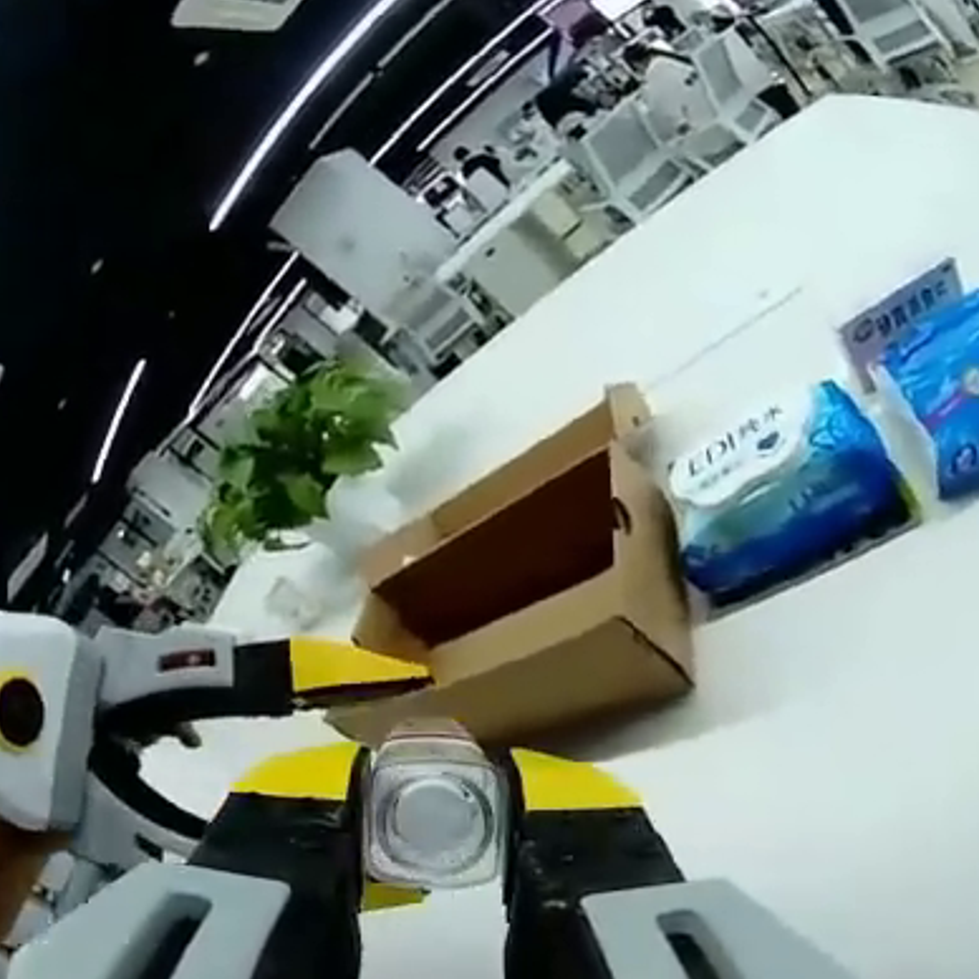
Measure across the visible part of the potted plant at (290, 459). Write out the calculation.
Physical size ≈ 24.4 cm
Endpoints: (220, 459), (382, 459)
Size in pixels = 382 - 220 = 162 px
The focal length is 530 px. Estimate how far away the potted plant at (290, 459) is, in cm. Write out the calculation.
Depth = focal length × physical size / size in pixels = 530 × 24.4 / 162 = 79.8 cm
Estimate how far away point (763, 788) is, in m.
0.204
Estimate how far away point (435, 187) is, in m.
5.265
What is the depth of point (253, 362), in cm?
536.2
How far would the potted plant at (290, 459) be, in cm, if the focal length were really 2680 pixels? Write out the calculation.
Depth = focal length × physical size / size in pixels = 2680 × 24.4 / 162 = 403.7 cm
